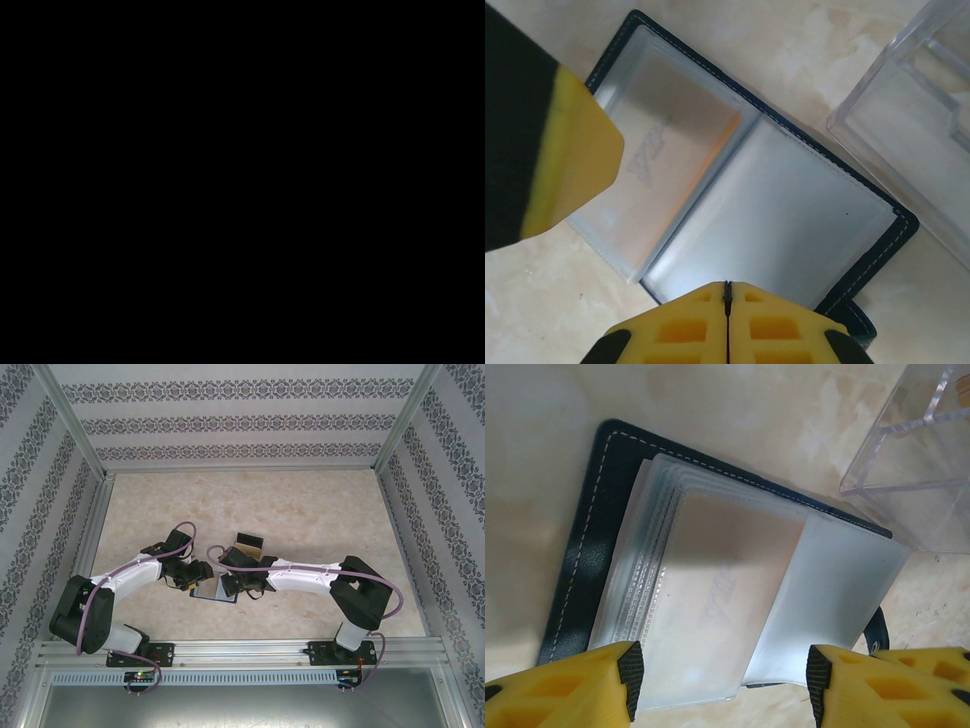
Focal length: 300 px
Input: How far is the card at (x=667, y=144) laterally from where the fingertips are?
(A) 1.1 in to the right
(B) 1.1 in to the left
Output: B
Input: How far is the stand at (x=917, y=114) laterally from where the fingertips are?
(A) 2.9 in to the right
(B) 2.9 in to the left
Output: A
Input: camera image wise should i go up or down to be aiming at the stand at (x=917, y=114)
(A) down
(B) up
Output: B
